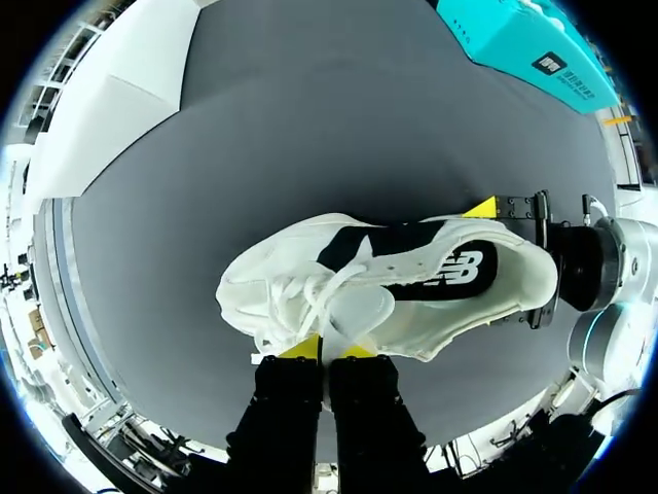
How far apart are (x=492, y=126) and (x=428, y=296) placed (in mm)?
226

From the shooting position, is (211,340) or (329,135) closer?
(329,135)

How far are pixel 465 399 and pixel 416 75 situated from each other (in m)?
0.474

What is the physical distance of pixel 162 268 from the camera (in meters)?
0.232

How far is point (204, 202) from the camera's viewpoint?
213 millimetres

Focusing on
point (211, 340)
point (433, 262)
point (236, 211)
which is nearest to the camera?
point (433, 262)

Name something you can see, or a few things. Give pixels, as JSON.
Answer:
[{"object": "tongue", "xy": [354, 310]}]

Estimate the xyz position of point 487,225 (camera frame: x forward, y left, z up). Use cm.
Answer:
(12.7, -11.8, 1.9)

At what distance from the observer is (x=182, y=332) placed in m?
0.249

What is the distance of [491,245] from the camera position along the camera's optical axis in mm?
158

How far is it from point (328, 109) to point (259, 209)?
0.414 feet

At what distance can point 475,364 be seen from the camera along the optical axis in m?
0.232

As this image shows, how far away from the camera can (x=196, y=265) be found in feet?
0.744

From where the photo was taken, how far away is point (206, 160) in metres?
0.204

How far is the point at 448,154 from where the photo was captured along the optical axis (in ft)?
0.615

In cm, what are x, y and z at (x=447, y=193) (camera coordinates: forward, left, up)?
(19.6, -12.5, 6.1)

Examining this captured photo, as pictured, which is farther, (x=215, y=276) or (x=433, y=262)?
(x=215, y=276)

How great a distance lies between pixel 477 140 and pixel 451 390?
1.133 ft
